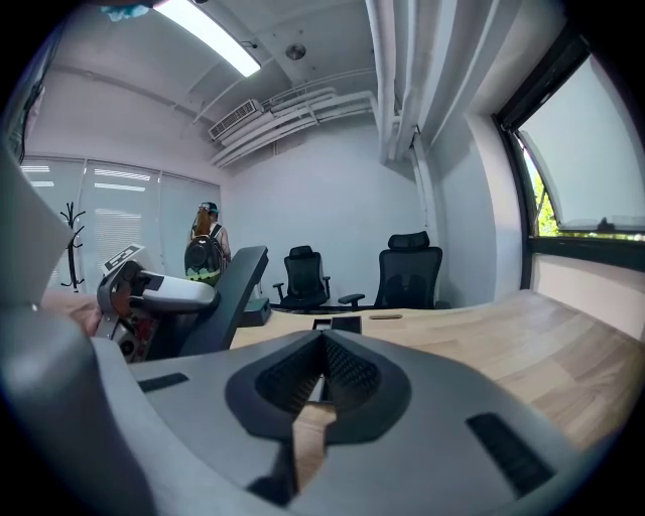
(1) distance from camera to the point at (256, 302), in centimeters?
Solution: The point at (256, 302) sits about 60 centimeters away.
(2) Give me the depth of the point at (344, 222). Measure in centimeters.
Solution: It's 190 centimeters away.
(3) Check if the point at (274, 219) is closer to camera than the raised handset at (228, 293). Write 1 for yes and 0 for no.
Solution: 0
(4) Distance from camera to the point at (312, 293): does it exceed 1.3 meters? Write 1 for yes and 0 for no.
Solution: 1
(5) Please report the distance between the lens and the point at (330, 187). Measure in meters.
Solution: Roughly 1.91 meters from the viewpoint.
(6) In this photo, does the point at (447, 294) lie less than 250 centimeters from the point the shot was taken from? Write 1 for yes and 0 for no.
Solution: 1
